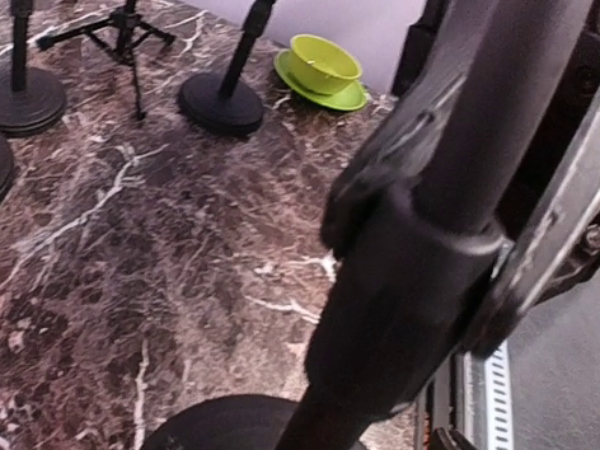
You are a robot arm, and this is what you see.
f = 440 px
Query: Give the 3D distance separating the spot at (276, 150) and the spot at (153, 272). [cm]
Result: Approximately 22.6 centimeters.
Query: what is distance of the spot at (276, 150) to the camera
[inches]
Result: 19.9 inches or so.
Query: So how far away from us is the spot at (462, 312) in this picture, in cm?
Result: 6.1 centimeters or so.
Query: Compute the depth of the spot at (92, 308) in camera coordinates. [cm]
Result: It's roughly 30.2 centimeters from the lens.
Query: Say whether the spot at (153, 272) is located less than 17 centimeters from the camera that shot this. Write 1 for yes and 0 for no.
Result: 0
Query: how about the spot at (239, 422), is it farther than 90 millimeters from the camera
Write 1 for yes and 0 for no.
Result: 1
